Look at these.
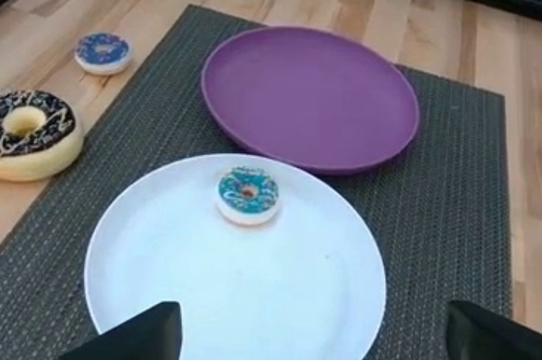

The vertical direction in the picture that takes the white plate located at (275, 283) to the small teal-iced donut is up.
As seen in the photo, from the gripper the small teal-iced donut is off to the left.
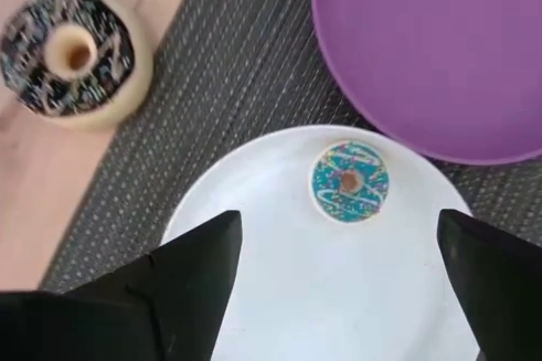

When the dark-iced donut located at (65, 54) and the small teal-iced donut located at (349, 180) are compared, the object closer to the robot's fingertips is the small teal-iced donut.
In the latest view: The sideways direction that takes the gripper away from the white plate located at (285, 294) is right.
